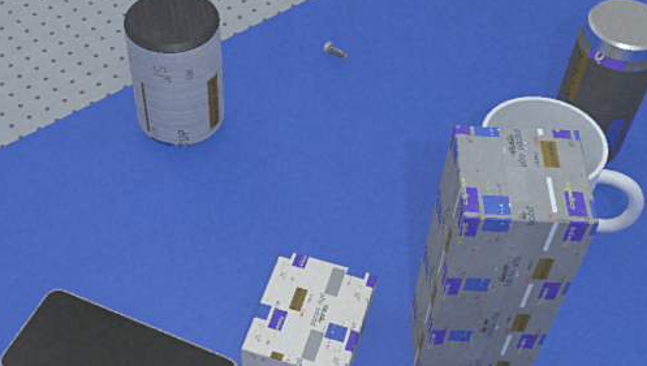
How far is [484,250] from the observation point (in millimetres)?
493

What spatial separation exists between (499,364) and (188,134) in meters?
0.316

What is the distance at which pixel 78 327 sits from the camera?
0.629 meters

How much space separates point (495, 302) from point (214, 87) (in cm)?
30.8

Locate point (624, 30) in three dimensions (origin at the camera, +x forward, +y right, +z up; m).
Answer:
(0.679, 0.218, 0.110)

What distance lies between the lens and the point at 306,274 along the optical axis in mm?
646

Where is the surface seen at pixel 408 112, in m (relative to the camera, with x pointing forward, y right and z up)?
(0.797, 0.073, 0.061)

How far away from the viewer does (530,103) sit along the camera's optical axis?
0.689m

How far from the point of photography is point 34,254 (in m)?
0.678

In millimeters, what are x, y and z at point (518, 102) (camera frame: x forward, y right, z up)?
(685, 144, 59)

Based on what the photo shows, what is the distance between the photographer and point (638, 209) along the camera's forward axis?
0.664m

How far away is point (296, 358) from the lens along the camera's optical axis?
1.972 feet

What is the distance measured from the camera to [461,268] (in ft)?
1.660

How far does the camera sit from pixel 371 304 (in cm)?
66.5
